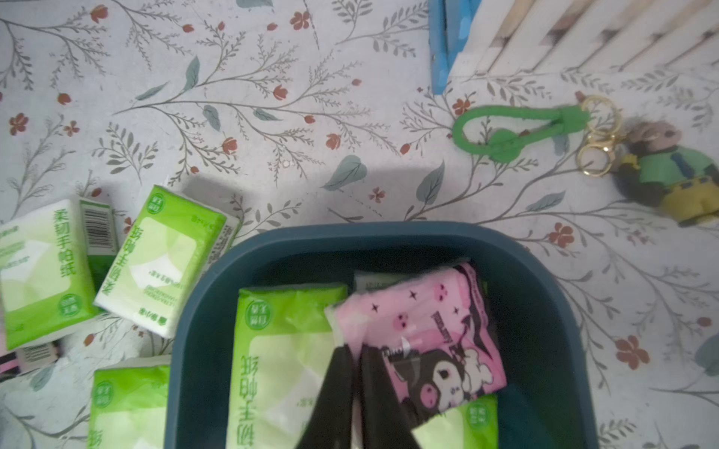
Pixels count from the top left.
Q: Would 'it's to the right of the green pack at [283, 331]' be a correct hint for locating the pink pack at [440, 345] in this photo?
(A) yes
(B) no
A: (A) yes
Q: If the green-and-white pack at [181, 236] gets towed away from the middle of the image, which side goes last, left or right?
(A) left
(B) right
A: (B) right
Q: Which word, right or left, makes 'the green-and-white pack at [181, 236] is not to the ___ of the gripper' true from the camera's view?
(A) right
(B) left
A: (A) right
